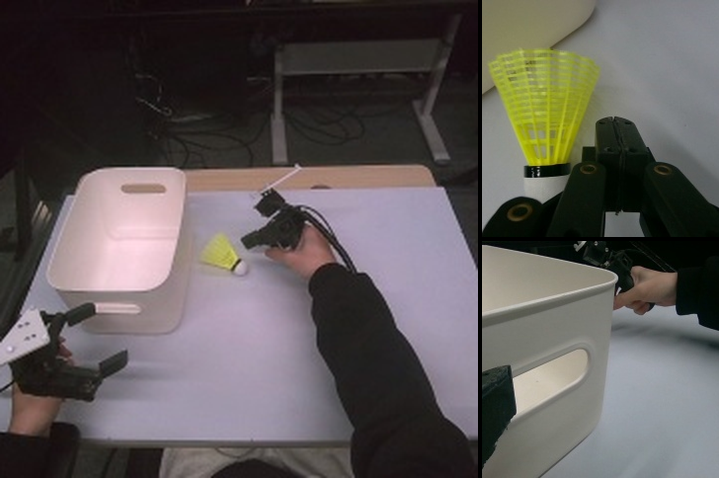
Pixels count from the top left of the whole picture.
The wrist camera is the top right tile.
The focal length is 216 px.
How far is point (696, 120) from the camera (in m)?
0.13
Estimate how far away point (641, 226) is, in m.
0.08
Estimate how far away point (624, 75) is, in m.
0.16
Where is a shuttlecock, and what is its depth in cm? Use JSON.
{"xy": [542, 112], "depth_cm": 11.5}
